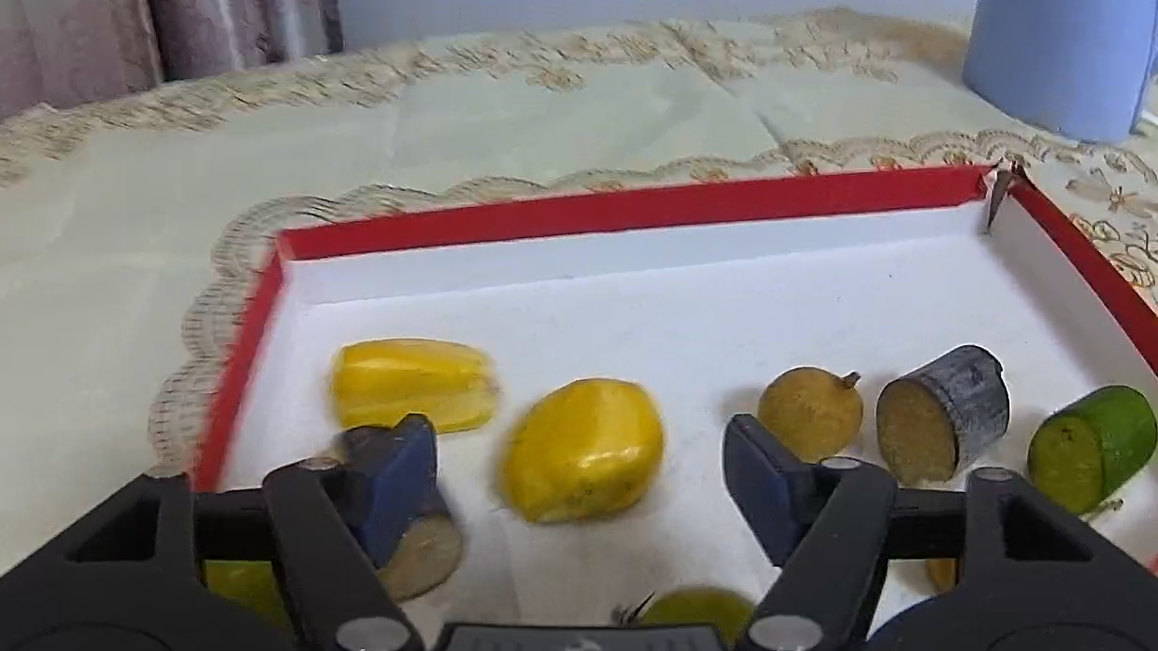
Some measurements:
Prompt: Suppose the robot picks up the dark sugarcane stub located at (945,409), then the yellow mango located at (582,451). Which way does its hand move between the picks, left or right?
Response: left

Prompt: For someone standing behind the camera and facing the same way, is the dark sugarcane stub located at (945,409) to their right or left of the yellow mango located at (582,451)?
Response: right

